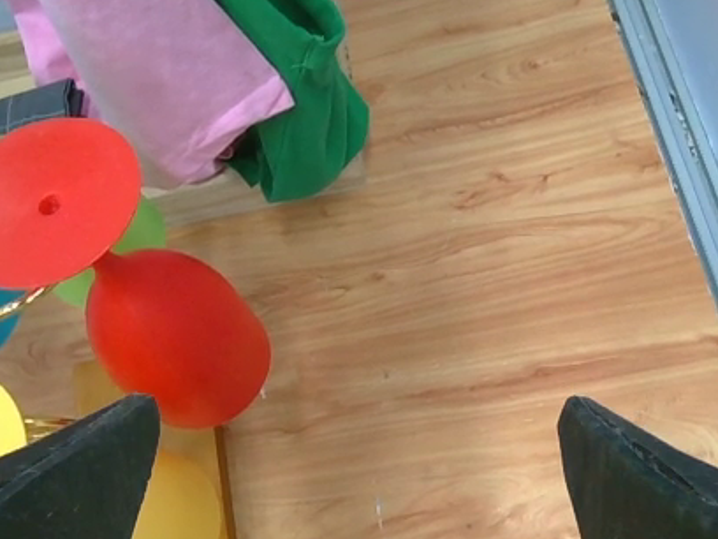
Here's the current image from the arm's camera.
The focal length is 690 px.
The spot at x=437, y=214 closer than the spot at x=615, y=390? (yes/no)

No.

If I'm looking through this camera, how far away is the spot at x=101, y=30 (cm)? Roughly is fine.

Approx. 36 cm.

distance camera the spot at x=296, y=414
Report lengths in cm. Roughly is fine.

Approx. 56 cm.

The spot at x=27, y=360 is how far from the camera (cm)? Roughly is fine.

Approx. 63 cm.

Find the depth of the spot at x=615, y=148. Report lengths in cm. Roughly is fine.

Approx. 60 cm.

